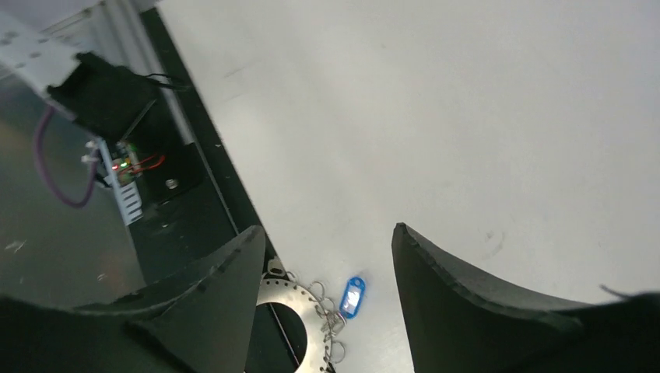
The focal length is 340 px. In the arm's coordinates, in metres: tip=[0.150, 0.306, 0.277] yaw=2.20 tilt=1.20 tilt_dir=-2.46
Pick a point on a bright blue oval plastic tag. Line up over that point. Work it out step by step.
Bright blue oval plastic tag: pixel (353, 297)
Where the gripper would land: (358, 273)
Error right in the picture: about -0.006 m
Error up in the picture: about -0.027 m
Picture right, in the arm's axes = (cos(yaw), sin(yaw)) = (cos(2.20), sin(2.20)) = (-0.589, 0.808)
Picture up, in the arm's axes = (-sin(yaw), cos(yaw)) = (-0.808, -0.589)
Move = error right * picture right + error up * picture up = -0.006 * (-0.589, 0.808) + (-0.027) * (-0.808, -0.589) = (0.025, 0.011) m
New position = tip + move = (0.150, 0.306) + (0.025, 0.011) = (0.175, 0.317) m
Distance to move = sqrt(0.025^2 + 0.011^2) = 0.027 m
Lined up before the move (within 0.02 m)? 0.027 >= 0.02, so no
